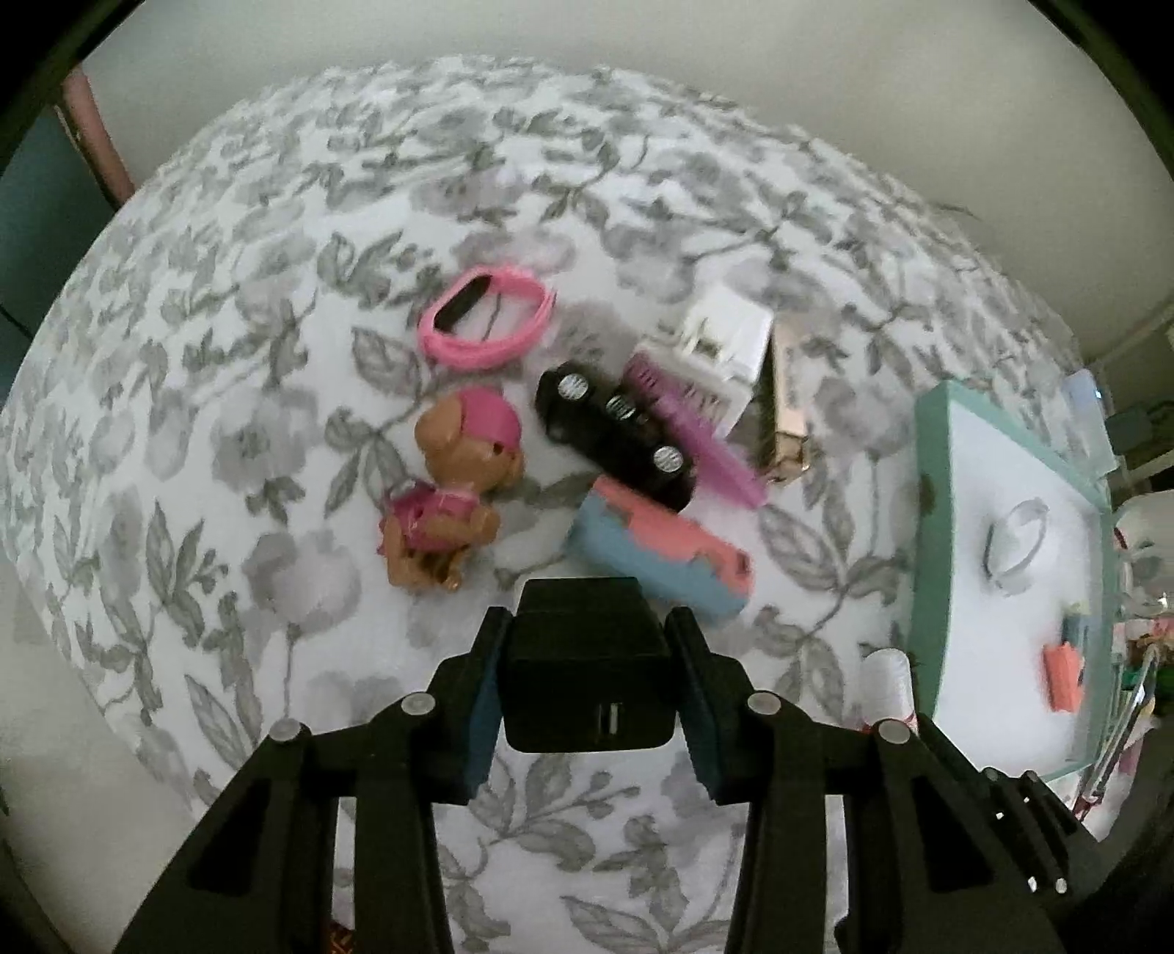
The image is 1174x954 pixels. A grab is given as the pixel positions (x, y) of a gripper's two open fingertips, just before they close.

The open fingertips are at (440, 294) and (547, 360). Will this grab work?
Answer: Yes

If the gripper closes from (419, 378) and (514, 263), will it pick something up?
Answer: Yes

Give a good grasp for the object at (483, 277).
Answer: [[410, 376], [536, 266]]

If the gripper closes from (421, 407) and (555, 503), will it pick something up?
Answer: Yes

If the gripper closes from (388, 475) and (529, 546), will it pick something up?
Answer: Yes

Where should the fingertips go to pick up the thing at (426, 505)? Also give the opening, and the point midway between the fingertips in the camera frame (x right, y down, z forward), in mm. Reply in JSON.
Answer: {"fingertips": [[399, 465], [531, 546]], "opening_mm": 63, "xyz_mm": [-47, 0, 169]}

